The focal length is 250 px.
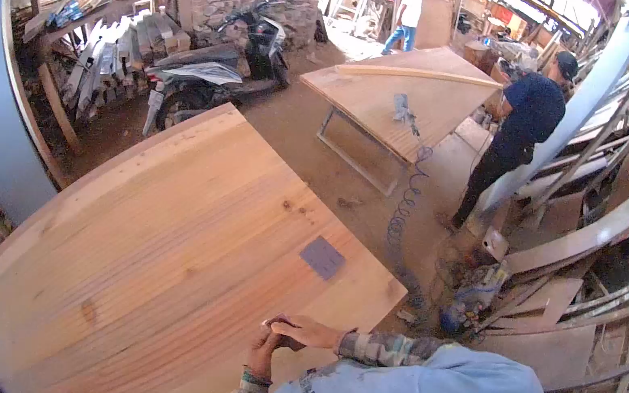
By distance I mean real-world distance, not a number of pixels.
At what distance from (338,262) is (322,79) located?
1142 mm

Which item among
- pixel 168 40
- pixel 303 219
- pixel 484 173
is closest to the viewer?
pixel 303 219

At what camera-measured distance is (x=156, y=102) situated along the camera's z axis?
1420 millimetres

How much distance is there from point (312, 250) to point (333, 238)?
0.263ft

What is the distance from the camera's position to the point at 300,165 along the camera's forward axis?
6.431 feet

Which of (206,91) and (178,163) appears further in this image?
(206,91)

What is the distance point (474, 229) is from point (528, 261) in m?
0.57

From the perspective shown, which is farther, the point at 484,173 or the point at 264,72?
the point at 264,72

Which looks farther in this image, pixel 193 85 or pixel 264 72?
pixel 264 72

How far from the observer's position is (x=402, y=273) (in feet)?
5.16

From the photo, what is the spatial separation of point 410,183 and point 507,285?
3.378 feet

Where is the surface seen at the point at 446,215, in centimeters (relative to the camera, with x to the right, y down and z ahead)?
(97.9, 15.7, 166.3)

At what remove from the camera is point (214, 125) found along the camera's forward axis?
979mm

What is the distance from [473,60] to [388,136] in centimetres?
327.1

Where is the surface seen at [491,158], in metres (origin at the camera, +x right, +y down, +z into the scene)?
(1.222, -0.246, 1.394)

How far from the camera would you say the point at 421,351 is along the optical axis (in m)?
0.35

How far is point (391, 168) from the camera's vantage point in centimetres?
178.9

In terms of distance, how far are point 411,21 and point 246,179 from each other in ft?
11.72

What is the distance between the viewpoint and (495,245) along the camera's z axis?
1363mm

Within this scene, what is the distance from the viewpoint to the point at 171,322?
55.7 cm

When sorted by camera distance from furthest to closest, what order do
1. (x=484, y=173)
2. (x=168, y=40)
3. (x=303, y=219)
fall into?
(x=168, y=40) → (x=484, y=173) → (x=303, y=219)

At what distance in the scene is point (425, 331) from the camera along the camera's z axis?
1213 mm

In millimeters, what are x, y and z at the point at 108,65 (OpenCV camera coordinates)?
(-1997, -1191, 1497)
